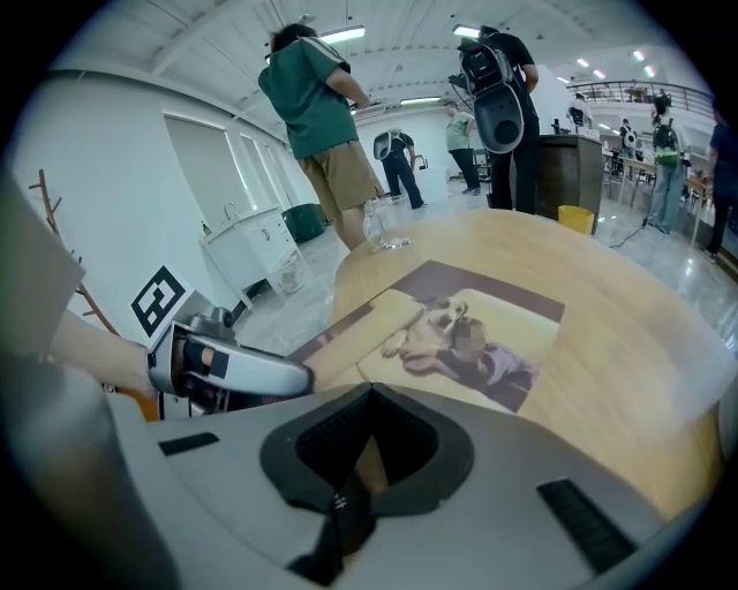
Find the real distance, not the image one, between point (358, 146) and the spot at (461, 335). Measure in m. Just the number.
0.87
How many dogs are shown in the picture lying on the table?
One.
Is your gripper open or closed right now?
I can't tell from this view.
What's the depth of the spot at (461, 335) in this frame in m? Just the number.
0.16
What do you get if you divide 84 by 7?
Dividing 84 by 7 gives 12.
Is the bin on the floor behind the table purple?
No, it's yellow.
Which is closer to where the photo was taken from, point (329, 286) or point (469, 191)?
point (329, 286)
What's the difference between how far point (301, 194) is and how far point (422, 216) is from the camera in m? Just the number.
1.99
